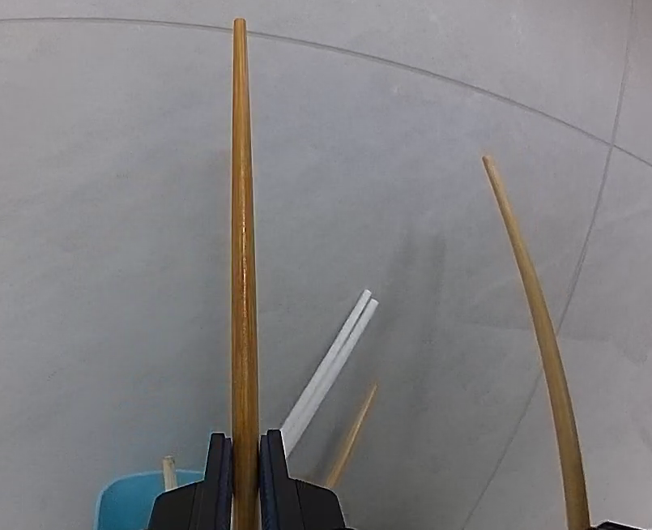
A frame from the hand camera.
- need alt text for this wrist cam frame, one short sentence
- Several thin sticks, some wooden and some white, against a grey surface with a black gripper at the bottom.
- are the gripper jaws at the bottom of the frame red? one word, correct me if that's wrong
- Black
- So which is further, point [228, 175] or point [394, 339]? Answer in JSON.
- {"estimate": "point [394, 339]"}
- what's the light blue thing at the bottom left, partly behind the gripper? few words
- looks like a cup or container
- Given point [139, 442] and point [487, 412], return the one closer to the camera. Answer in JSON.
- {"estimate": "point [139, 442]"}
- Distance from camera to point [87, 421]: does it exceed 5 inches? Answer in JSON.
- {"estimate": true}
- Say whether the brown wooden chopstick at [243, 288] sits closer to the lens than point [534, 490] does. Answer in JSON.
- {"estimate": true}
